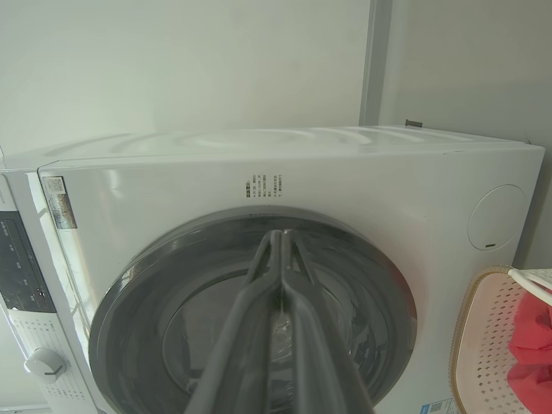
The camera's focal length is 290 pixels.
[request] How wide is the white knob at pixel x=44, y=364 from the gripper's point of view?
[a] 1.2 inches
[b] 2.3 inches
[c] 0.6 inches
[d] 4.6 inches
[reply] [b] 2.3 inches
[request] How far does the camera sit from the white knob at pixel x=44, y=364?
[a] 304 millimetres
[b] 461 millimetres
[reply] [b] 461 millimetres
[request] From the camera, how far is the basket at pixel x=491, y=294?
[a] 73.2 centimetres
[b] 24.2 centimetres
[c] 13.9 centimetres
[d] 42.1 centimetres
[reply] [d] 42.1 centimetres
